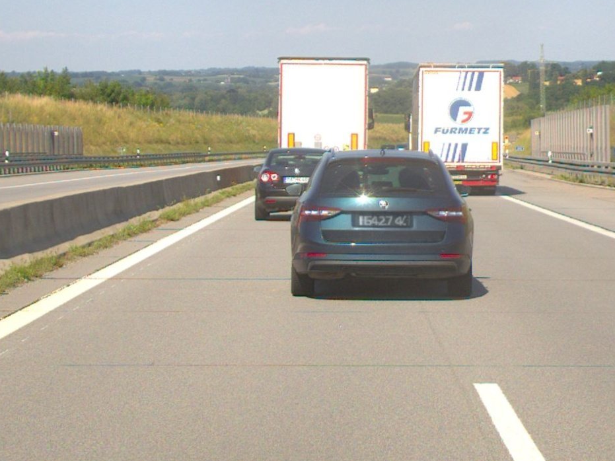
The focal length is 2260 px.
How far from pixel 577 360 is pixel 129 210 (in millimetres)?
22057

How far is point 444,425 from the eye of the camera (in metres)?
12.3

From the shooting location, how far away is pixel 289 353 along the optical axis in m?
16.5

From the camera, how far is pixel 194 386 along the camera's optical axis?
14152 mm

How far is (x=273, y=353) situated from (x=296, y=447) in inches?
199

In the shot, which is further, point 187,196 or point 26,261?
point 187,196

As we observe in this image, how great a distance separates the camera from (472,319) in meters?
19.5

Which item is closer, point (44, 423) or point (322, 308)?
point (44, 423)

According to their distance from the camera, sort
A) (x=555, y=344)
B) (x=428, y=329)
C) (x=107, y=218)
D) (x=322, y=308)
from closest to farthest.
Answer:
(x=555, y=344) → (x=428, y=329) → (x=322, y=308) → (x=107, y=218)

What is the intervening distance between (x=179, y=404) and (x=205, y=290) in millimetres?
10124

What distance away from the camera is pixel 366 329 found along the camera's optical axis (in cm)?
1866

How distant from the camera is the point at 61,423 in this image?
12.3 meters

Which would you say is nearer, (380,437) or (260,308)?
(380,437)

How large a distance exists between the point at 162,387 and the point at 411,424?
2309mm

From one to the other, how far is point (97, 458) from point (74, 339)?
268 inches

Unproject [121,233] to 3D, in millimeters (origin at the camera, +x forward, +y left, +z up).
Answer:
(35068, 2880, -42)

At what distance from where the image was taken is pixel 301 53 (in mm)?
63648

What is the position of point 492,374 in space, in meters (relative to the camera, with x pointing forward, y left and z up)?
(15.01, -1.23, -0.95)

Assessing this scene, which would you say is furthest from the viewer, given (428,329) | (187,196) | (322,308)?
(187,196)

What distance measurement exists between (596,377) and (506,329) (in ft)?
12.7

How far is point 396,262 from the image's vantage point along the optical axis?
2008cm

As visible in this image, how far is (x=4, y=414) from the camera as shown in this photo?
12.8 m

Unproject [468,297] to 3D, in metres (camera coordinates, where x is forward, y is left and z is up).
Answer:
(22.40, -1.59, -0.66)
